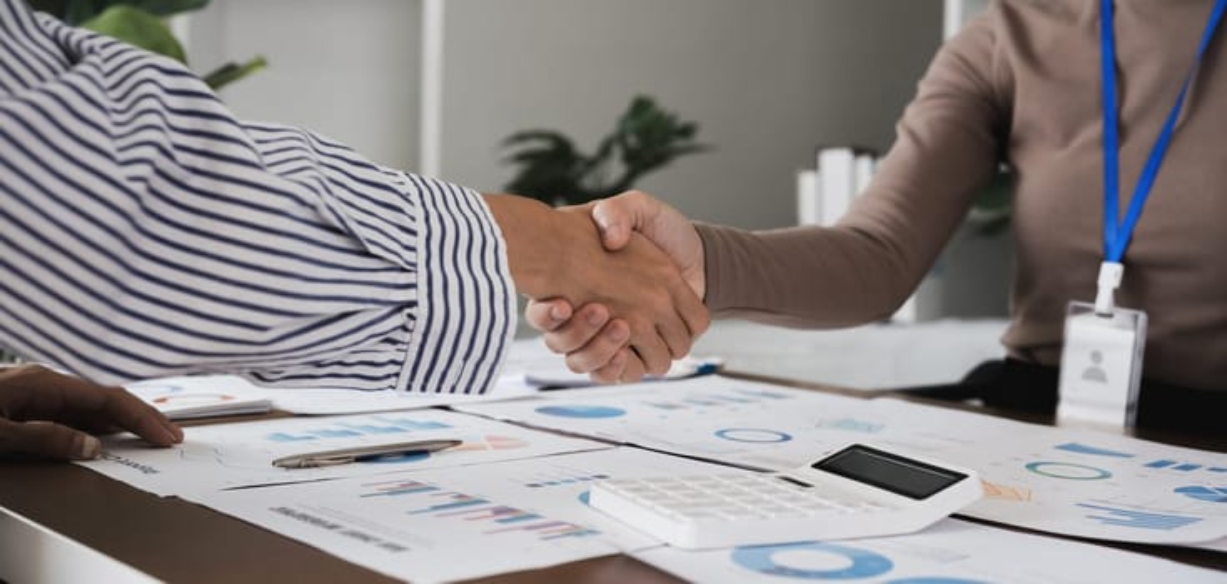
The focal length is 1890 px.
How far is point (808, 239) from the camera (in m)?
1.41
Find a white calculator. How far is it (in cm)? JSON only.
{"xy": [793, 501], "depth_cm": 91.3}
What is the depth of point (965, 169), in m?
1.53
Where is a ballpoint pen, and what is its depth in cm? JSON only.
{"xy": [359, 453], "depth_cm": 103.3}
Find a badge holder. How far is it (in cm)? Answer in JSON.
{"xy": [1102, 361], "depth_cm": 130.1}
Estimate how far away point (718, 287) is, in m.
1.32
